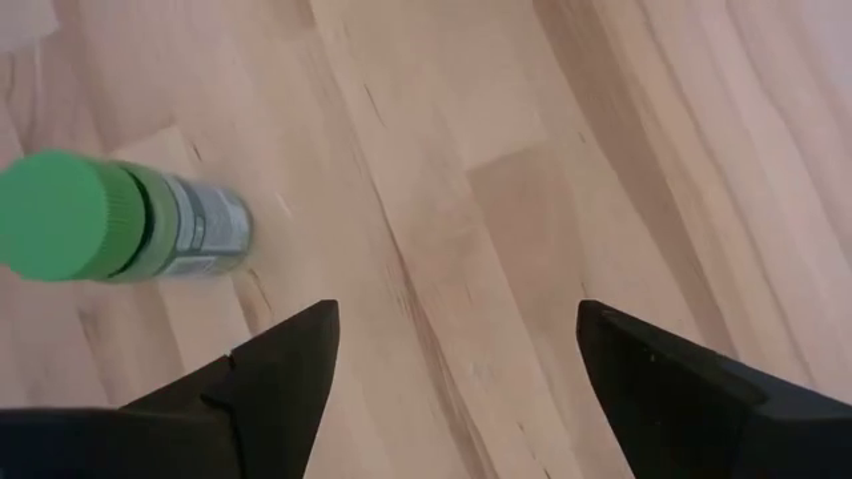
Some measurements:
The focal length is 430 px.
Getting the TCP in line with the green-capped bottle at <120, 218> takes 11.1 centimetres to the left and 1.3 centimetres up.
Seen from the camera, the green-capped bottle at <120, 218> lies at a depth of 14.3 centimetres.
